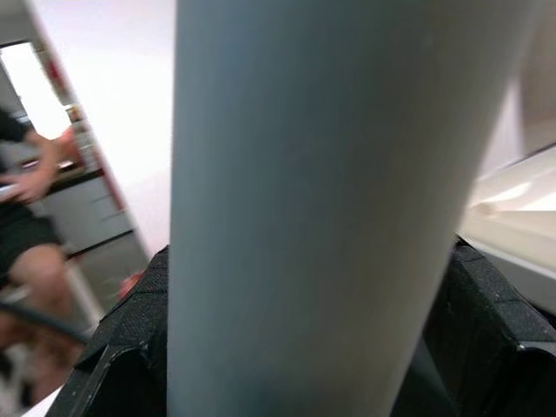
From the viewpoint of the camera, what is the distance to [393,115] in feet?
0.13

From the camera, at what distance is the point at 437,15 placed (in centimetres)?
3.7

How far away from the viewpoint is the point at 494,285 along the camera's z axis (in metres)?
0.07

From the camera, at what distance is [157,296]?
69 millimetres

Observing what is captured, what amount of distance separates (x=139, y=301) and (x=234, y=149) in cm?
4.1

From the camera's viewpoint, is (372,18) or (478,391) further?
(478,391)

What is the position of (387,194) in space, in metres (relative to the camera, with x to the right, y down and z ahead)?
(0.015, -0.001, 0.044)

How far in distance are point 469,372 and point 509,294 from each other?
0.02 metres

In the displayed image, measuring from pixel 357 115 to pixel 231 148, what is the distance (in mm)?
16

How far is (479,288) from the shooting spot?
0.07 metres

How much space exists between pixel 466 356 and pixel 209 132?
6.4 centimetres

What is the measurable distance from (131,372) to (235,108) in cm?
4.8

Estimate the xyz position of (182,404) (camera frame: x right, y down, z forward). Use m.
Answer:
(-0.016, 0.035, 0.062)

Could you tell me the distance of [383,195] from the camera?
0.146 ft

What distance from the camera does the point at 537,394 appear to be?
2.24 inches

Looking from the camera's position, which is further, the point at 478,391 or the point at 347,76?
the point at 478,391

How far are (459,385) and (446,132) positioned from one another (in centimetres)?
5.4

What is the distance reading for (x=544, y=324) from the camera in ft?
0.20

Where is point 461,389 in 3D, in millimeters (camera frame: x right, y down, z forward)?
(37, 37, 68)

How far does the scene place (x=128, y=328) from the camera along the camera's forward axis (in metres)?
0.06
